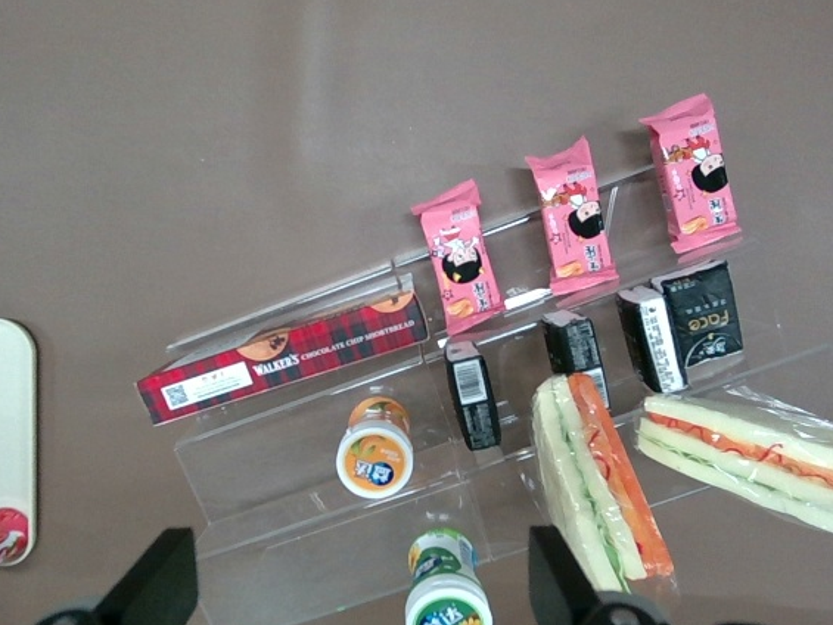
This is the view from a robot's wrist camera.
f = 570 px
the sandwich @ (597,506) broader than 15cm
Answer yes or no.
no

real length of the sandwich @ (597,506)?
About 13.8cm.

